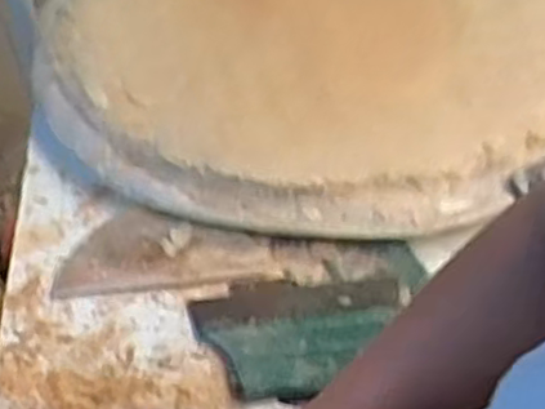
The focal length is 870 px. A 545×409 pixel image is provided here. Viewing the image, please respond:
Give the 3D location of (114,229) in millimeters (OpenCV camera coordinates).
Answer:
(-165, 25, 899)

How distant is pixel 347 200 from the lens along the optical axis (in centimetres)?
89.6

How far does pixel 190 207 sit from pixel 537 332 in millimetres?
492

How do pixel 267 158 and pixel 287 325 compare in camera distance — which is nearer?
pixel 287 325

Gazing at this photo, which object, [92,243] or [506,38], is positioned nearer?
[92,243]

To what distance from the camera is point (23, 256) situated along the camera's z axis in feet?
2.94

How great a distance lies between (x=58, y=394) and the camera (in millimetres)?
777

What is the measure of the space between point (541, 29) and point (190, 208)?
19.04 inches

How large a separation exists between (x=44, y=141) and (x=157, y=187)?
16.3cm

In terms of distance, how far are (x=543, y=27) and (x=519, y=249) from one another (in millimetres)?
682

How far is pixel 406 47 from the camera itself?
102.3cm

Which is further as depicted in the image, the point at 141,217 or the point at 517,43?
the point at 517,43

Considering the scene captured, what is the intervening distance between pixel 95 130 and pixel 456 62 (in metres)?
0.41

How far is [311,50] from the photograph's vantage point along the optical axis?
1024mm

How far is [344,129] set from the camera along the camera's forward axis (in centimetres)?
97.9

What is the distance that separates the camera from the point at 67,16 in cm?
109.6

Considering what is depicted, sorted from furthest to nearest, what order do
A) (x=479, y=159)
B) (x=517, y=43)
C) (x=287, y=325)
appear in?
(x=517, y=43), (x=479, y=159), (x=287, y=325)

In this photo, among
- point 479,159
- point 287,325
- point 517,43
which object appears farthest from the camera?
point 517,43

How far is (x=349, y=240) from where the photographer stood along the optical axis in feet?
2.91

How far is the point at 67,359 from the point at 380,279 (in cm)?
31.4

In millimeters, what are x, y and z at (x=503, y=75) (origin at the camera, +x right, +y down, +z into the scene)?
(249, -140, 1004)

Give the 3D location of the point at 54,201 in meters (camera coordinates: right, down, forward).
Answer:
(-0.243, -0.003, 0.953)

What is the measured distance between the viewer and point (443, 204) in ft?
2.97
